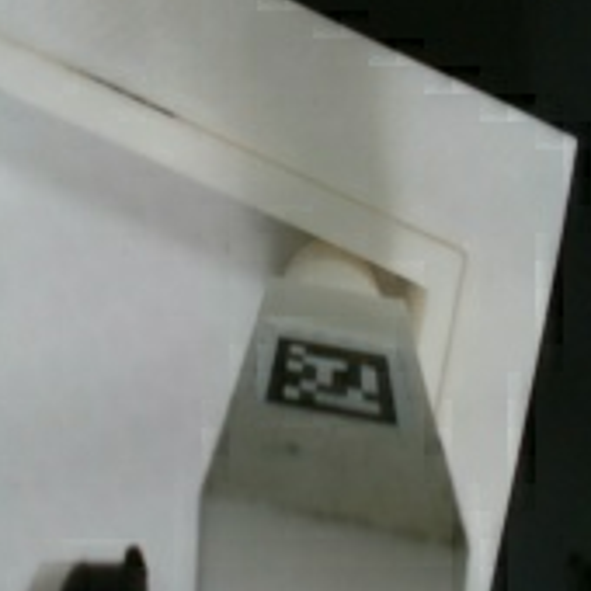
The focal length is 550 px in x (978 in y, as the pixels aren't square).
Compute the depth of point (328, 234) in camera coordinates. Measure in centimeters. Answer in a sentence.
Point (328, 234) sits 12.7 cm from the camera.
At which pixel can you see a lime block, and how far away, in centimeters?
The camera can't see the lime block from here.
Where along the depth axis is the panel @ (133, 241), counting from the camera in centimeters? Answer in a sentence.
From where the picture was taken, the panel @ (133, 241) is about 15.5 cm away.
